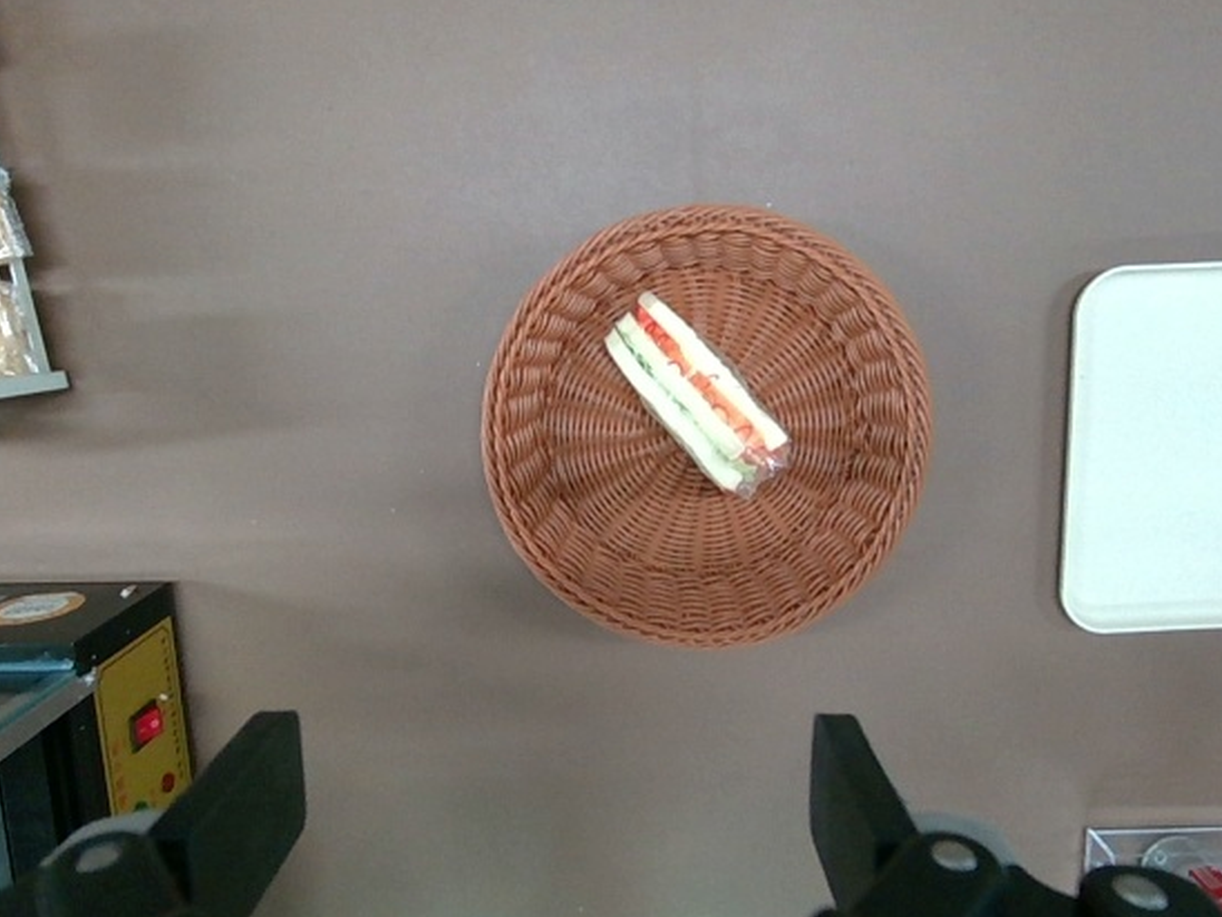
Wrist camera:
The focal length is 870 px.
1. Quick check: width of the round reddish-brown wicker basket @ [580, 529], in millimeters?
290
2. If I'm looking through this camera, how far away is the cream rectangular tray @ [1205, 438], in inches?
24.0
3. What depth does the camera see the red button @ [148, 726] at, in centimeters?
59.7
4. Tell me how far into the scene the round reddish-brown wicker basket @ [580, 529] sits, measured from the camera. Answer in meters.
0.614
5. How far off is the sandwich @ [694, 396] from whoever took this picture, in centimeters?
51.9
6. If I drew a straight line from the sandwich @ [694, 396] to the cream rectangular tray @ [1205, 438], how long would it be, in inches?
15.0
